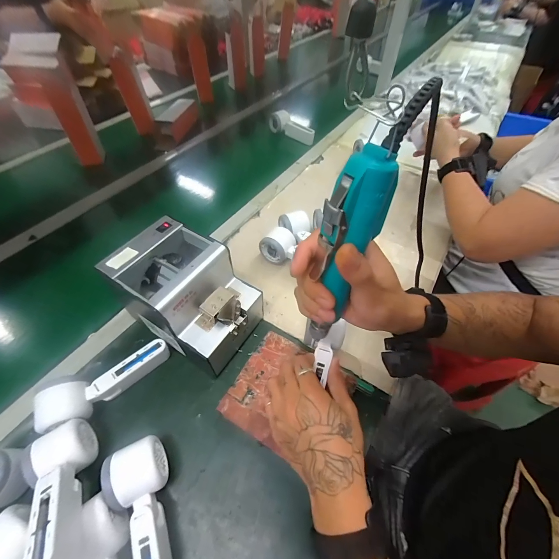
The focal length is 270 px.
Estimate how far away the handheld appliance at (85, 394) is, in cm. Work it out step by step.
Edges: (33, 415), (169, 356)
Actual span: about 20.3 cm
Span in the image = sqrt((169 - 33)^2 + (415 - 356)^2) = 148 px
Depth = focal length * actual span / span in the image = 270 * 20.3 / 148 = 37.0 cm
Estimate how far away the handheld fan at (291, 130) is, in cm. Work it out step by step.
Edges: (269, 117), (314, 135)
Actual span: about 15.1 cm
Span in the image = sqrt((314 - 269)^2 + (135 - 117)^2) = 48 px
Depth = focal length * actual span / span in the image = 270 * 15.1 / 48 = 84.9 cm
